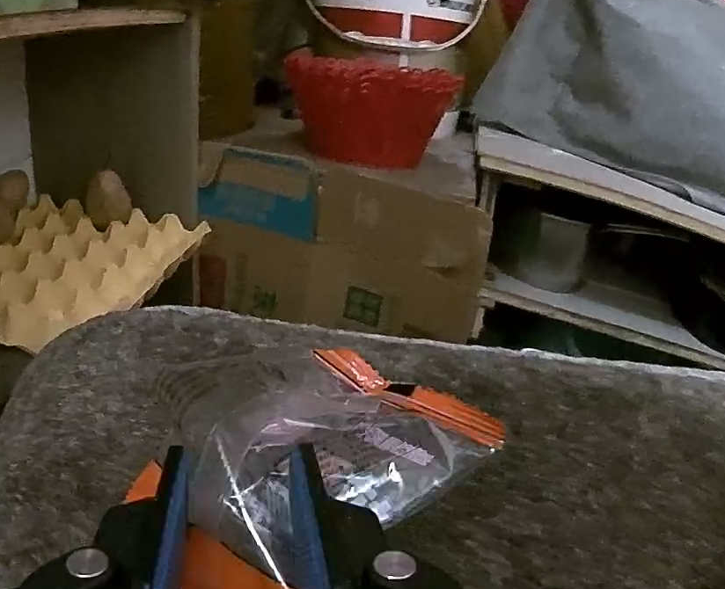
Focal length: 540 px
Say the depth of pixel (140, 83).
Answer: 56.4 cm.
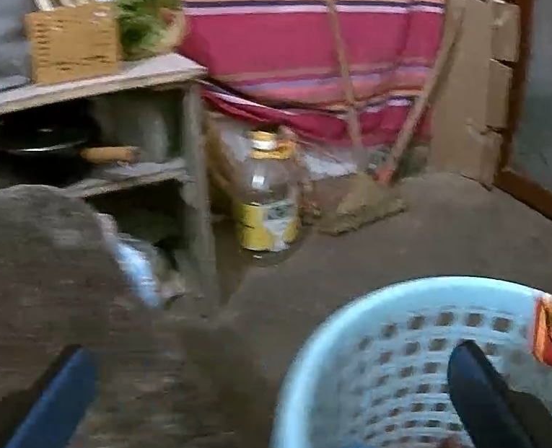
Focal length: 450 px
Say the depth of pixel (479, 6).
Answer: 133.3 cm.
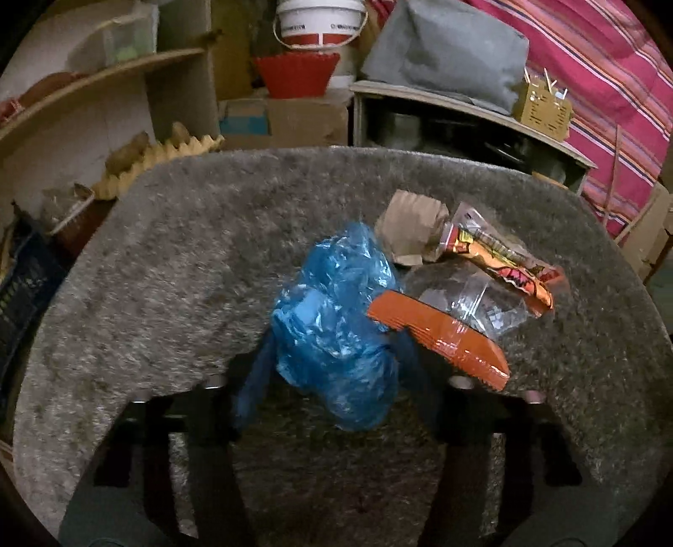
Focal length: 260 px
Say the depth of pixel (363, 245).
Answer: 14.8 cm.
